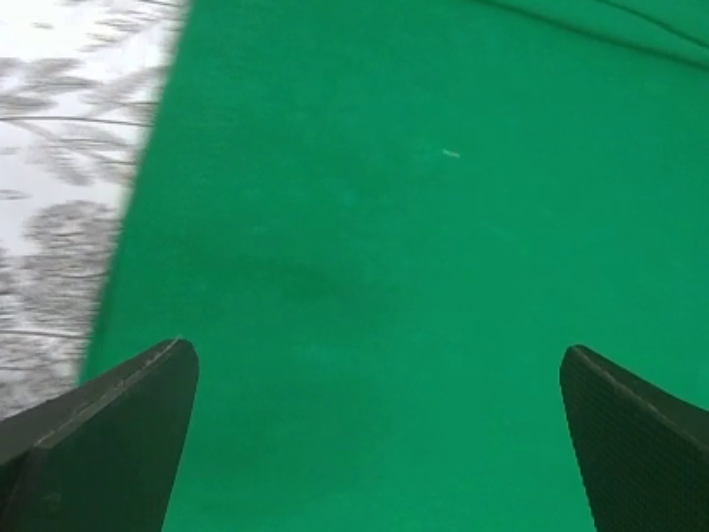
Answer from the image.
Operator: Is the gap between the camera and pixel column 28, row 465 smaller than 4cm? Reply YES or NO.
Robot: NO.
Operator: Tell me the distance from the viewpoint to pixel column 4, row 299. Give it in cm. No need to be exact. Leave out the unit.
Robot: 20
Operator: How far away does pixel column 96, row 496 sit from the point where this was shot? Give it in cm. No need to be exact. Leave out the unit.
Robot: 10
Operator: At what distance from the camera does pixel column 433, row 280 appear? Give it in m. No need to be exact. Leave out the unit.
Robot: 0.22
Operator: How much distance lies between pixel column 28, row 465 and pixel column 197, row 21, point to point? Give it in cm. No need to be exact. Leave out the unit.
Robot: 14
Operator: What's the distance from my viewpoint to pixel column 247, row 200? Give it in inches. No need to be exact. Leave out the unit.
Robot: 8
